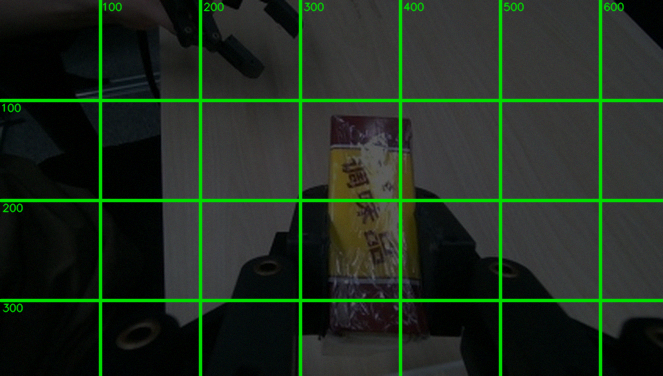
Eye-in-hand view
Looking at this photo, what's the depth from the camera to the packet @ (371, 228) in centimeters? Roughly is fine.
9 cm
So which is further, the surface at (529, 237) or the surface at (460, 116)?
the surface at (460, 116)
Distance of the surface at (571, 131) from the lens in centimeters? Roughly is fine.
36 cm
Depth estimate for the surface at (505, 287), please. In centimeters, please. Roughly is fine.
6 cm
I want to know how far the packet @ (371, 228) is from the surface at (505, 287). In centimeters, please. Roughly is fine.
3 cm
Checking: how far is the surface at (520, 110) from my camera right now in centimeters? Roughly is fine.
37 cm
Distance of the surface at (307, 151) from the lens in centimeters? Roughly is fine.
36 cm
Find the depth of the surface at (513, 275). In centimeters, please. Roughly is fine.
7 cm
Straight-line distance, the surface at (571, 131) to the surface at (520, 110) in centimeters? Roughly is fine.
6 cm
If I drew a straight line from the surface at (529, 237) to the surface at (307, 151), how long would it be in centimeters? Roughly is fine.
23 cm
